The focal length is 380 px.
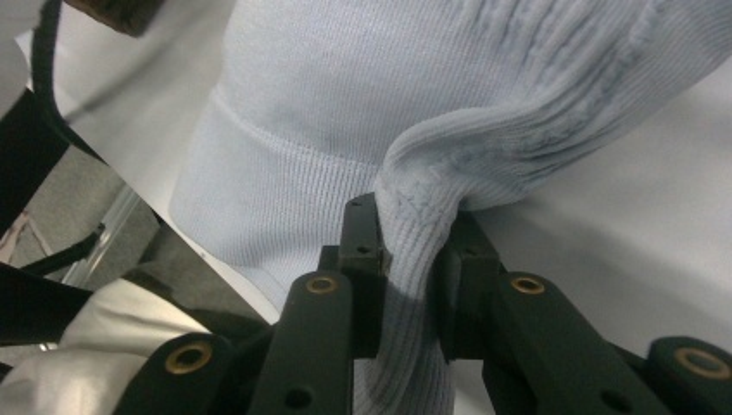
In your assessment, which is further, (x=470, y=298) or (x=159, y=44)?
(x=159, y=44)

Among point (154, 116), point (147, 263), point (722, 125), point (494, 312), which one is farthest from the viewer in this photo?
point (147, 263)

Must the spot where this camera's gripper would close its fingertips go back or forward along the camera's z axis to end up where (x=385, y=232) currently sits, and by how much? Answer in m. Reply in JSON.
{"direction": "back", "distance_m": 0.023}

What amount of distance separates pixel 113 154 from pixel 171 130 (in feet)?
0.177

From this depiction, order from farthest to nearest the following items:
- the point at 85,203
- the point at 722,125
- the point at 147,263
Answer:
1. the point at 85,203
2. the point at 147,263
3. the point at 722,125

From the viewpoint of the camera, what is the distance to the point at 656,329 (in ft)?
0.350

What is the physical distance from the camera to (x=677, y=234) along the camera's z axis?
0.362ft

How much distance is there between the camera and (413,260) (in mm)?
84

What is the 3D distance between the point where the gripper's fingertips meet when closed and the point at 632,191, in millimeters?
77

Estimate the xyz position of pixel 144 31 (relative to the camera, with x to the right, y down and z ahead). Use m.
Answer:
(-0.154, -0.122, 0.259)

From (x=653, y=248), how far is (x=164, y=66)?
0.270m

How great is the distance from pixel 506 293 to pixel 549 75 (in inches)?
2.07

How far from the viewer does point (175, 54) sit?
0.780 feet

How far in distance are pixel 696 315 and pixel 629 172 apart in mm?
45

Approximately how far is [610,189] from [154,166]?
226 mm

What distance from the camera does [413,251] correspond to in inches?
3.34

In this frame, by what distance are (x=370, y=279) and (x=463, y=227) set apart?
0.027 meters

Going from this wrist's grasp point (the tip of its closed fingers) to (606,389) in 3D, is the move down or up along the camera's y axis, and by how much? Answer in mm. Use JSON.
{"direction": "down", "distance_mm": 18}

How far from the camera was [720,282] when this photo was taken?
10.4cm

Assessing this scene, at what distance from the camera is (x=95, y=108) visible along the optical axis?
0.263m

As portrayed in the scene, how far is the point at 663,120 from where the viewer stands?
0.390ft

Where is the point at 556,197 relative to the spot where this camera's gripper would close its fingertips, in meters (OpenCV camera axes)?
(0.056, -0.010, 0.014)

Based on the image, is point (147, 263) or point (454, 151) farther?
point (147, 263)

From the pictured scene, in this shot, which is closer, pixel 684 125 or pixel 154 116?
pixel 684 125

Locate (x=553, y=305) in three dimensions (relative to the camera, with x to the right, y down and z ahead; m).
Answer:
(0.033, 0.017, 0.066)

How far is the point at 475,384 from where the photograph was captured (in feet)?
0.346

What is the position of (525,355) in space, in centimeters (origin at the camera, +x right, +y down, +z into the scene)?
(2.5, 2.3, 5.9)
